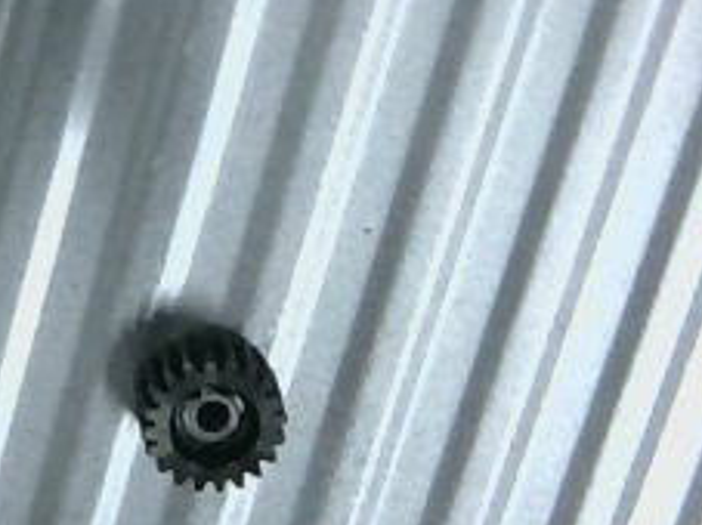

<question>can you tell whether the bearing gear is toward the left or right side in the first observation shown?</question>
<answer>Left.</answer>
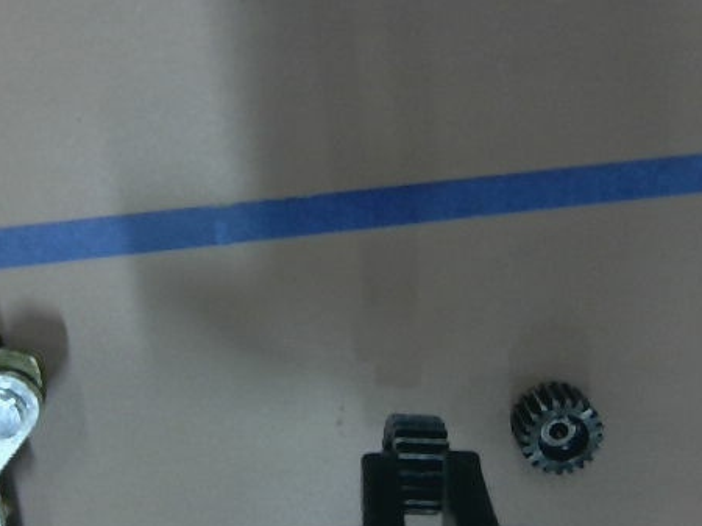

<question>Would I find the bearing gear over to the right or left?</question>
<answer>Right.</answer>
